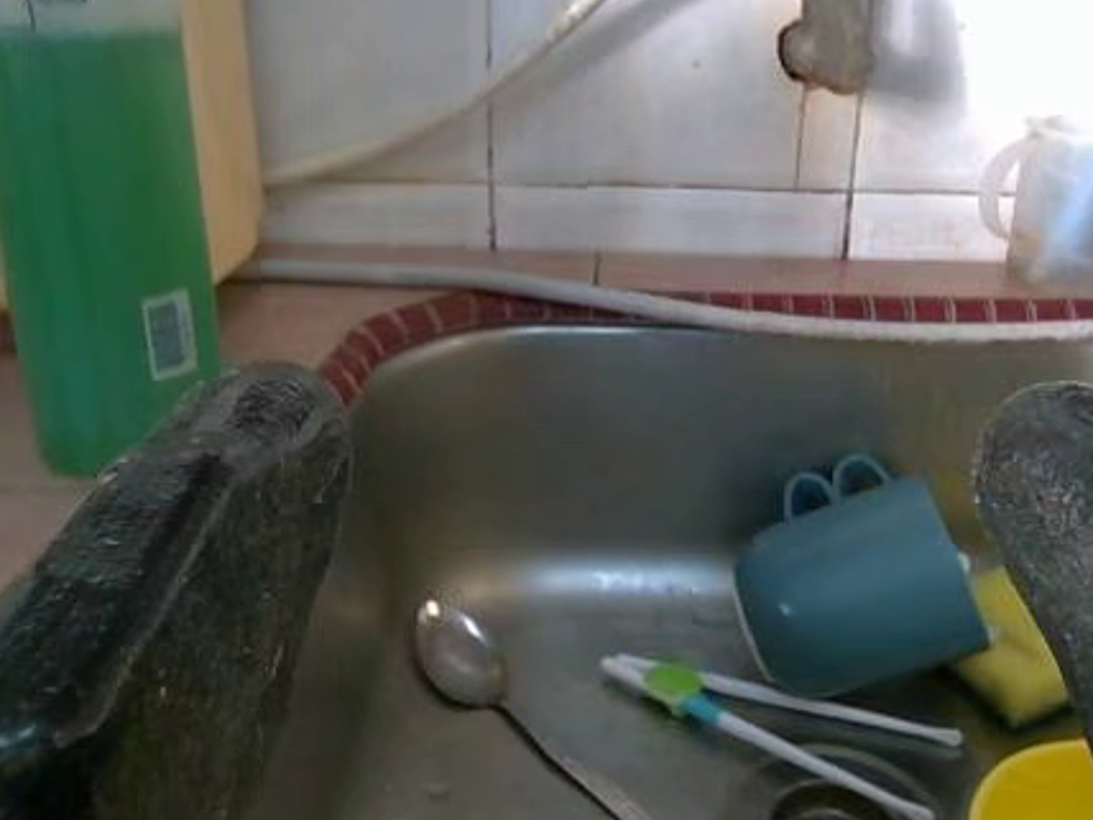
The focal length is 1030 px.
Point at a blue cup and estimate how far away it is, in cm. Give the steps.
Pixel: (851, 588)
Opposite edges: (738, 611), (952, 542)
Size in the image = √((952 − 738)² + (611 − 542)²) = 225 px
Physical size ≈ 9.4 cm
Distance from the camera = focal length × physical size / size in the image = 1030 × 9.4 / 225 = 43.0 cm
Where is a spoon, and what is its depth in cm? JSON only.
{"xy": [460, 657], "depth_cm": 46.5}
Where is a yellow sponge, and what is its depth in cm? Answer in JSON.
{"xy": [1015, 678], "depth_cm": 44.6}
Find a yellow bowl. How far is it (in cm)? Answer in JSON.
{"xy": [1050, 780], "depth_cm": 34.7}
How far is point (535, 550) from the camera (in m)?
0.504
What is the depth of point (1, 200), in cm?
29.2
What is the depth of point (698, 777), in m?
0.424
